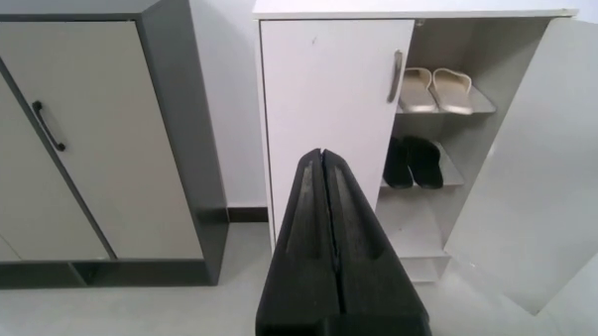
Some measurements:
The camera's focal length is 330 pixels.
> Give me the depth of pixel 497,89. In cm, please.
About 65.6 centimetres.
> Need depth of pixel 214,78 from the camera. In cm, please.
Pixel 214,78 sits about 82.2 centimetres away.
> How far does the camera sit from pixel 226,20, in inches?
Around 29.1 inches.
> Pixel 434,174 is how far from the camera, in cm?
Maybe 79.6 centimetres.
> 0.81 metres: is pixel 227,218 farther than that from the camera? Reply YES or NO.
YES.
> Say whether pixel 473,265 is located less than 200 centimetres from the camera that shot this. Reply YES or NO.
YES.
